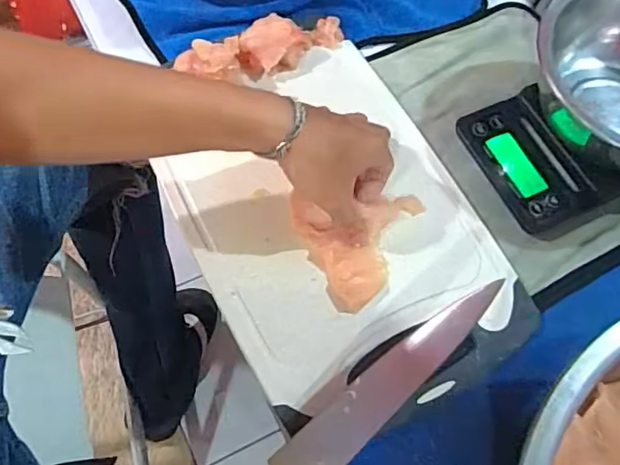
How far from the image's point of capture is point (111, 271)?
2.131 feet

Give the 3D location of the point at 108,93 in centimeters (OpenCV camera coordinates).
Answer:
(-12.2, -8.4, 32.1)

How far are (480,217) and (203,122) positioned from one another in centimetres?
26.8

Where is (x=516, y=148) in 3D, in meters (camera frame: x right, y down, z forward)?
(0.189, -0.077, 0.511)

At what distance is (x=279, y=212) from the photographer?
0.467m

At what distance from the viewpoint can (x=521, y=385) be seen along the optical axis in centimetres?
43.0

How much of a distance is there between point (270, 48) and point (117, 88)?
0.712 ft

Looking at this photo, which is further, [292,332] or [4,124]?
[292,332]

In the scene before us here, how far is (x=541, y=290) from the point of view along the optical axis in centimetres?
46.9

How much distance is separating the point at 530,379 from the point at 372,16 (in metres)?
0.380

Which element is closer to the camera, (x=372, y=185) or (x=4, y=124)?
(x=4, y=124)

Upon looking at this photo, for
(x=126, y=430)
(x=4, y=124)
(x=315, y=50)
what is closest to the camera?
(x=4, y=124)

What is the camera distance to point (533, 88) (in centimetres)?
51.9

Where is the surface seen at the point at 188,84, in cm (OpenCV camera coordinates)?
(-7.8, -9.5, 34.4)

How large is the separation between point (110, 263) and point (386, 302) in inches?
14.31

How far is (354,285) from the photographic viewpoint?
0.443 meters

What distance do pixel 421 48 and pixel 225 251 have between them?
298mm

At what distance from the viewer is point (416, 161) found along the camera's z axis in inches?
19.91

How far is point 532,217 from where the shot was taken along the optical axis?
19.35 inches

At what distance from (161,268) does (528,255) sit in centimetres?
43.9

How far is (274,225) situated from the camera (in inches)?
18.20

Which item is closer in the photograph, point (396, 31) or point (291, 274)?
point (291, 274)

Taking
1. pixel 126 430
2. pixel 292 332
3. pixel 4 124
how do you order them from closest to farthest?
pixel 4 124, pixel 292 332, pixel 126 430
